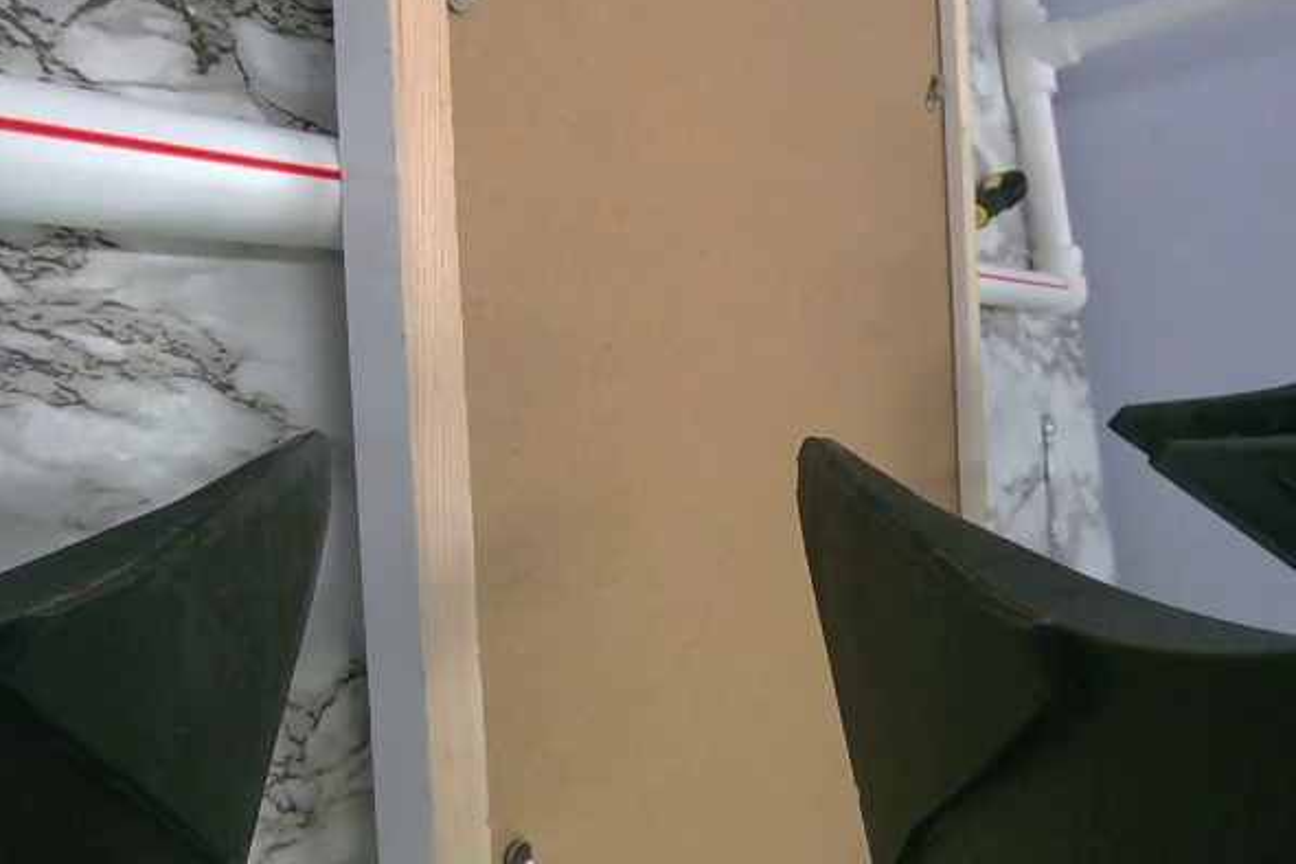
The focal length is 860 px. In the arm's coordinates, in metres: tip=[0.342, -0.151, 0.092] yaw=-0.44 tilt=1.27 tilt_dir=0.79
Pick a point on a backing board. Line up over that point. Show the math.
Backing board: at (709, 251)
Going straight down, the gripper lands at: (426, 473)
Gap right in the image ≈ 0.099 m
Gap up in the image ≈ 0.075 m
Image right, in the arm's axes = (cos(yaw), sin(yaw)) = (cos(-0.44), sin(-0.44)) = (0.905, -0.426)
Image up, in the arm's axes = (-sin(yaw), cos(yaw)) = (0.426, 0.905)
Move = gap right × image right + gap up × image up = 0.099 × (0.905, -0.426) + 0.075 × (0.426, 0.905) = (0.122, 0.026) m
New position = tip + move = (0.342, -0.151) + (0.122, 0.026) = (0.464, -0.125) m
Distance to move = √(0.122² + 0.026²) = 0.125 m
Already lined up (within 0.02 m)? 0.125 ≥ 0.02, so no
